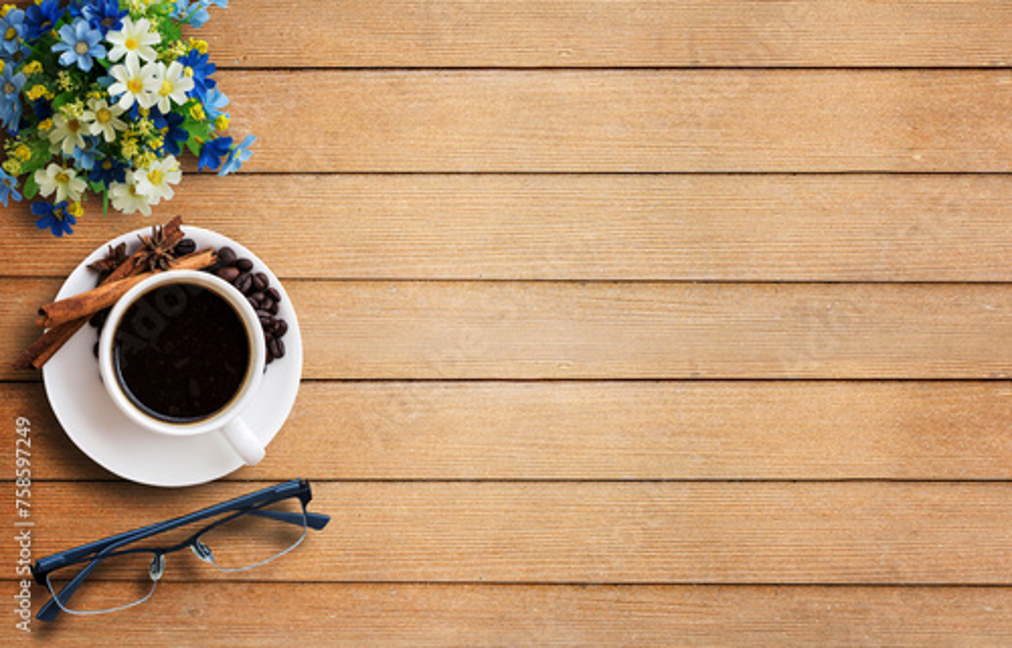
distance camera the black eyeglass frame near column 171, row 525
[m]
0.544
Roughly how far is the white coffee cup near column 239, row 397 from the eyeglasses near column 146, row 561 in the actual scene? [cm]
12.3
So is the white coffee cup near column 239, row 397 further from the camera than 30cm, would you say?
yes
